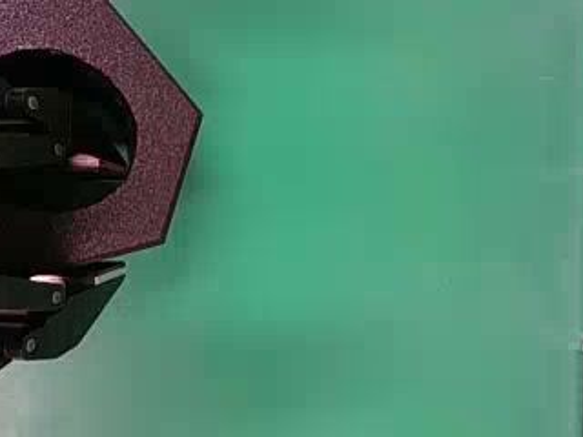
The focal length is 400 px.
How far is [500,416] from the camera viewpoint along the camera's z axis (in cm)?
32.9

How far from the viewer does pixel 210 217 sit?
26.3 cm

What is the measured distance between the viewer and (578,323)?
1.204 feet

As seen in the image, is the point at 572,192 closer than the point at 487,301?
No

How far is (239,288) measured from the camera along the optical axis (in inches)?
10.54

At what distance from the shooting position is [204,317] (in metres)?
0.262

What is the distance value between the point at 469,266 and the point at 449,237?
29 mm

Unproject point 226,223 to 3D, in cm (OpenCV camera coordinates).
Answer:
(-4.4, 0.3, 26.6)

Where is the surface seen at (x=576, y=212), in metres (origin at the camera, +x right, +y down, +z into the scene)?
(0.260, -0.006, 0.358)

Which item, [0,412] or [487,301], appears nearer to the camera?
[0,412]

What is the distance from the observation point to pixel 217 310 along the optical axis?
26.4cm

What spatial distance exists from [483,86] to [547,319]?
212mm

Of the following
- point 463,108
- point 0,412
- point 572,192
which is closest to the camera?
point 0,412

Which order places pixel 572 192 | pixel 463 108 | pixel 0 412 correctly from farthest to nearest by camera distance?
pixel 572 192, pixel 463 108, pixel 0 412

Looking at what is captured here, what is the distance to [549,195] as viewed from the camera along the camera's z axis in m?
0.341

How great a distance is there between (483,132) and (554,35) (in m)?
0.117

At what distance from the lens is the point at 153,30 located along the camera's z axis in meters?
0.254

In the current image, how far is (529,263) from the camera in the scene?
1.101 feet

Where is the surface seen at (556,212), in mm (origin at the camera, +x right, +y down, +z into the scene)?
(233, -6, 347)

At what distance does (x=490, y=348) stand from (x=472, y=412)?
5.4cm

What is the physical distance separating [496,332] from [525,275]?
55 mm

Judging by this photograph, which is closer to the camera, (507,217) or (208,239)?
(208,239)
